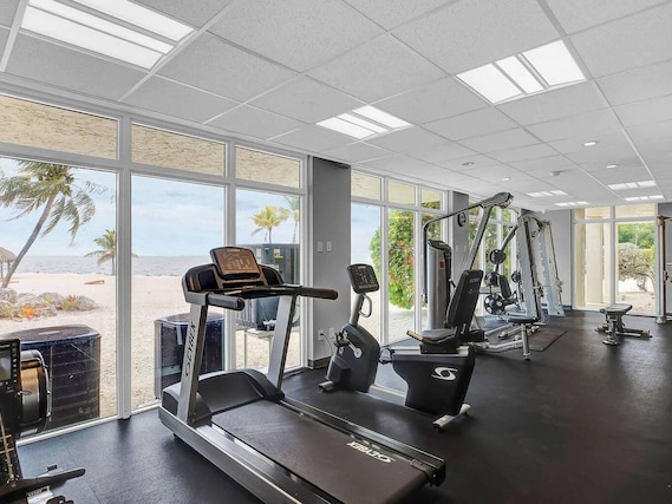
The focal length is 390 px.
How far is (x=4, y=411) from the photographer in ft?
6.80

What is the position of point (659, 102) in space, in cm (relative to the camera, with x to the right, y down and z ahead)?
(257, -119, 308)

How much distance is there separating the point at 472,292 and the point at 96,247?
3501mm

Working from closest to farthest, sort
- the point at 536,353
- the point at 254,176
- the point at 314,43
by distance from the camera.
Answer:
the point at 314,43 → the point at 254,176 → the point at 536,353

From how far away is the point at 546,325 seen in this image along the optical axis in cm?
769

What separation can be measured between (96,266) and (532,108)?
3.95 meters

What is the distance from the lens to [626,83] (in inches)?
108

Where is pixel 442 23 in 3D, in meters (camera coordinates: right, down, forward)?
(0.56, -1.21, 2.07)

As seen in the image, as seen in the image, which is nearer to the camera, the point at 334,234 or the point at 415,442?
the point at 415,442

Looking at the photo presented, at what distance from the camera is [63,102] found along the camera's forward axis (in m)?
3.21

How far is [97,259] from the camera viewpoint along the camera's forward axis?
3.45 m

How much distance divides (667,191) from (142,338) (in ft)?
30.0

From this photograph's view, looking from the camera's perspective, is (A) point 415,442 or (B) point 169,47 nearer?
(B) point 169,47

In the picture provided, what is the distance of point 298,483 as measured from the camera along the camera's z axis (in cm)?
217

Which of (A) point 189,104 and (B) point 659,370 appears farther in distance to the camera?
(B) point 659,370

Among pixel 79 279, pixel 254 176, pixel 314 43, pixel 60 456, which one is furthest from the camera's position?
pixel 254 176

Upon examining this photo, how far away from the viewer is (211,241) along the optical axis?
4.15 m

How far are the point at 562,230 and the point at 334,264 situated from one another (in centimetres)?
792

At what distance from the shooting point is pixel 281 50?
2362mm

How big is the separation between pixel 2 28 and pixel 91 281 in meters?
1.95

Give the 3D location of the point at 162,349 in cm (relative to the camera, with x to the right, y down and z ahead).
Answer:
(-169, 96, 386)

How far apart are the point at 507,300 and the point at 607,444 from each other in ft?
14.9

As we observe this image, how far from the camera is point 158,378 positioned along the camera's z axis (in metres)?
3.84
